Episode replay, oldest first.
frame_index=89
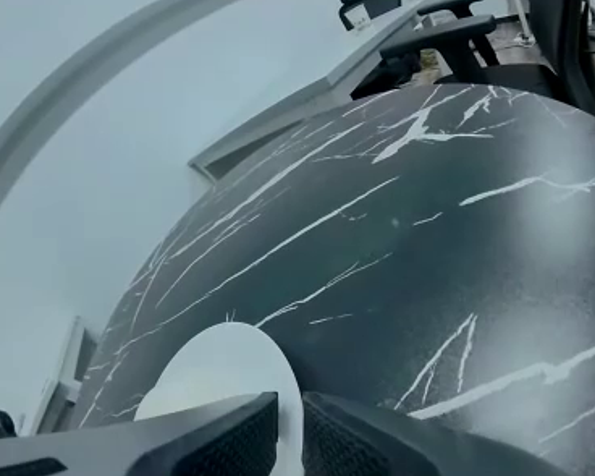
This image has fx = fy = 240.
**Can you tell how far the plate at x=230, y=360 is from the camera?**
The depth is 134 mm.

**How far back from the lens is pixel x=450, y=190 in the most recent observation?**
It's about 140 mm away.

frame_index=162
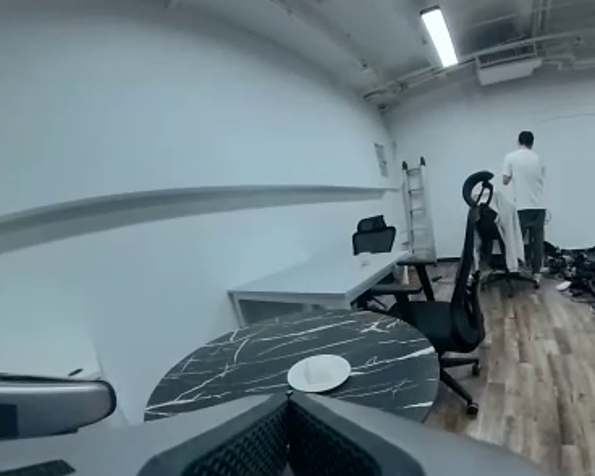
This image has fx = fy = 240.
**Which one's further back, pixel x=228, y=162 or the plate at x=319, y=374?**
Pixel x=228, y=162, by depth.

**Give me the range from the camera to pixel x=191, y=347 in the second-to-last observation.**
Roughly 150 mm from the viewpoint.

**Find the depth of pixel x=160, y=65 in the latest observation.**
Roughly 1413 mm from the viewpoint.

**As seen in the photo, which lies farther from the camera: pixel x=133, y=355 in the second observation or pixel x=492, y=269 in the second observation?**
Pixel x=492, y=269 in the second observation is further away.

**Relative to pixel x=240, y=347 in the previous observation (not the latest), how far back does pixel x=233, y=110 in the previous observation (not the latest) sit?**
Pixel x=233, y=110 in the previous observation (not the latest) is 1197 mm farther back.

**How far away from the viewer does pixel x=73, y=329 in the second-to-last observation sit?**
Pixel x=73, y=329 in the second-to-last observation sits about 749 mm away.

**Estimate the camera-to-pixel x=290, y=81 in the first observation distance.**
Close to 733 mm.

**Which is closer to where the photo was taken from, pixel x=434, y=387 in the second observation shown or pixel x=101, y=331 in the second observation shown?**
Pixel x=434, y=387 in the second observation shown is the nearer one.

